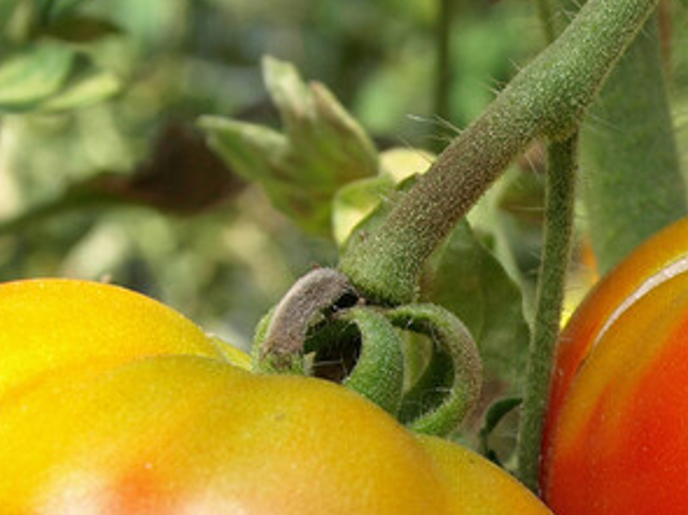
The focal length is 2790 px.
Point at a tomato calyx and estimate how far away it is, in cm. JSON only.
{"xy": [374, 350], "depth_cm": 23.0}
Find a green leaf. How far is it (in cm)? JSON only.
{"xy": [22, 92], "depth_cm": 33.8}
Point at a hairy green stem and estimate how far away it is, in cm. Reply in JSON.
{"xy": [521, 117], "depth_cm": 23.0}
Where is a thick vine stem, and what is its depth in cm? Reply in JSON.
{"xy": [614, 24], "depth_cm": 23.3}
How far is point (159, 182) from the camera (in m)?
0.38
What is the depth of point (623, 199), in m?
0.30
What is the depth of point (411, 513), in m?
0.22
